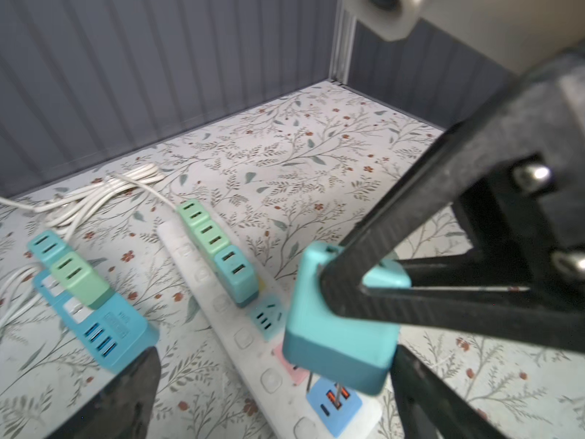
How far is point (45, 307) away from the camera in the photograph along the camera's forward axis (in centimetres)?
27.1

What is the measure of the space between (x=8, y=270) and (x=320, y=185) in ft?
1.49

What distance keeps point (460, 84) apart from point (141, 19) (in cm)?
63.3

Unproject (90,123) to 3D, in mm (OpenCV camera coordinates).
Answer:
(-383, -171, 437)

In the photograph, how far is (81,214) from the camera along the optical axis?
0.34 metres

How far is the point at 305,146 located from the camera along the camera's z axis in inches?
19.38

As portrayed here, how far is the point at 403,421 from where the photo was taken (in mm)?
88

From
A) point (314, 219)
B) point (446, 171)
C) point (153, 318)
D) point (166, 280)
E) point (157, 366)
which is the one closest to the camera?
point (446, 171)

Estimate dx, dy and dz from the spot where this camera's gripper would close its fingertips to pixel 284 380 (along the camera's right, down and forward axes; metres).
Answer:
(0.000, 0.078, 0.117)

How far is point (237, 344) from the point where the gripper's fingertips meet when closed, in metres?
0.15

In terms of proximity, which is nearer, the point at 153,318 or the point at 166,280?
the point at 153,318

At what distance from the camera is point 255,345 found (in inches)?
8.93

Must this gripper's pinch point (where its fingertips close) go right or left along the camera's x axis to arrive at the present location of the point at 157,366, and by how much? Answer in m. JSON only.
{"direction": "left", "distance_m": 0.044}

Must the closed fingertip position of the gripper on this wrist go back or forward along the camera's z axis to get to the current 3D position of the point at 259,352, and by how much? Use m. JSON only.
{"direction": "forward", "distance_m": 0.130}

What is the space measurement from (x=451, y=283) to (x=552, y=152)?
6.4cm

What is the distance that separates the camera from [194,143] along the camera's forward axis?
0.49 m

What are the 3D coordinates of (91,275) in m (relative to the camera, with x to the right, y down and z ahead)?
(-0.192, 0.050, 0.221)

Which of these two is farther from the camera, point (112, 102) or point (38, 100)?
point (112, 102)

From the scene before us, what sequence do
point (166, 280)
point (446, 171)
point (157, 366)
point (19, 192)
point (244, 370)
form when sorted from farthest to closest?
1. point (19, 192)
2. point (166, 280)
3. point (244, 370)
4. point (157, 366)
5. point (446, 171)

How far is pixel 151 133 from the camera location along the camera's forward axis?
51.7 cm

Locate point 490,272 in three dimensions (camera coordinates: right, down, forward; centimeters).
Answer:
(8.0, 2.0, 10.7)

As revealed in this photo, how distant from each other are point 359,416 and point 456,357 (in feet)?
0.41

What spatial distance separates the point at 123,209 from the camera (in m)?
0.38

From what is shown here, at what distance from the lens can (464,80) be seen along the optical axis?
540mm

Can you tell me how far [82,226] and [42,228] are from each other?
6.1 cm

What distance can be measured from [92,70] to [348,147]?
474 millimetres

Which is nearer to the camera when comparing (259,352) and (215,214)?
(259,352)
